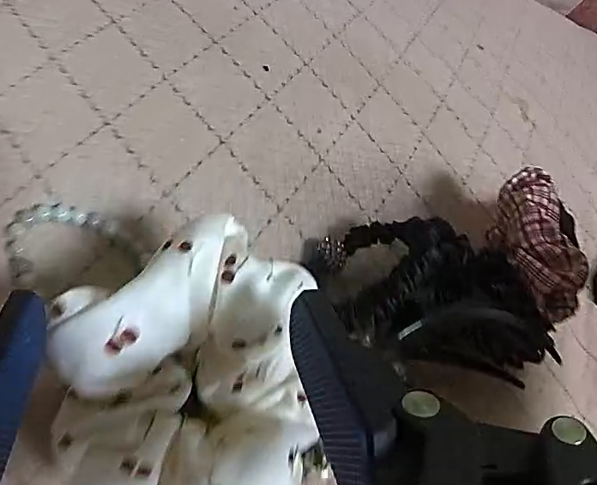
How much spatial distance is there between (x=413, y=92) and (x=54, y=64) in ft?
0.613

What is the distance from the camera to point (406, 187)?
0.808 feet

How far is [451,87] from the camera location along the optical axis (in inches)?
11.82

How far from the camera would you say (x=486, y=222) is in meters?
0.268

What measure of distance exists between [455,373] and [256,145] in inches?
5.23

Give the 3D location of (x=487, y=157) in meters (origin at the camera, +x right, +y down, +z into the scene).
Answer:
(0.112, -0.045, 0.291)

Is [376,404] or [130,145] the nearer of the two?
[376,404]

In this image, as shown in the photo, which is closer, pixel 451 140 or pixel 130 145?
pixel 130 145

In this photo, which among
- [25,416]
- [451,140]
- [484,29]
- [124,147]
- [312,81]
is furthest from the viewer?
[484,29]

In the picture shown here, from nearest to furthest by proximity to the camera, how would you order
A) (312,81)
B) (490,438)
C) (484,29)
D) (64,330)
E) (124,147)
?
1. (490,438)
2. (64,330)
3. (124,147)
4. (312,81)
5. (484,29)

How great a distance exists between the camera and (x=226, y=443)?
125 millimetres

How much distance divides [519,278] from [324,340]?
132 millimetres

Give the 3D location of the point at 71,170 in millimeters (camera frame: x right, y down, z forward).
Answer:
(-77, -24, 166)

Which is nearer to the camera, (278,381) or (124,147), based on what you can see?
(278,381)

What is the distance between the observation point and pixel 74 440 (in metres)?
0.120

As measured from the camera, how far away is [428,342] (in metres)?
0.199

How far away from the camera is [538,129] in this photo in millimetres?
336

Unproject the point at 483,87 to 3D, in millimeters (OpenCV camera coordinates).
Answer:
(125, -95, 320)

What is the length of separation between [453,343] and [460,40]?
0.221 m

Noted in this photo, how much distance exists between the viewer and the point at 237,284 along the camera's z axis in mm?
133

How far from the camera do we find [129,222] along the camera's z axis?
172 mm

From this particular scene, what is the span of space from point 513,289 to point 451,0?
0.251 m
